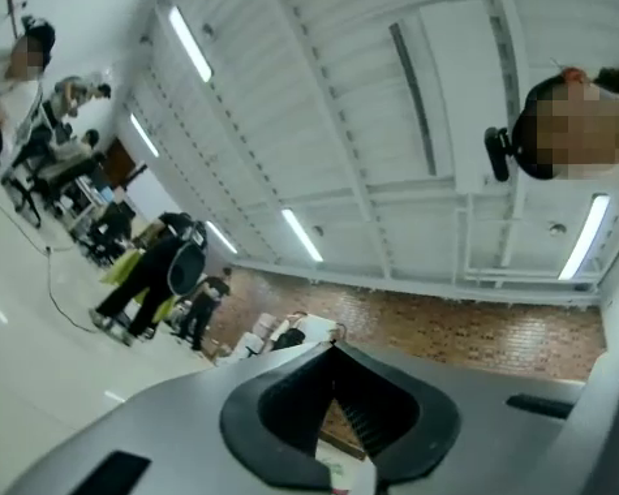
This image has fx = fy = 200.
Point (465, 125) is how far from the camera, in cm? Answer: 114.8 cm.
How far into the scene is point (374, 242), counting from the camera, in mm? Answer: 2895 mm.
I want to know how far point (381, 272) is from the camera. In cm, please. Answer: 352.1 cm.
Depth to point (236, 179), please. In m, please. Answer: 3.790 m.
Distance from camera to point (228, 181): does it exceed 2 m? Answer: Yes.
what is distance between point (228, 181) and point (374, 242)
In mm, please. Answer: 3227 mm.
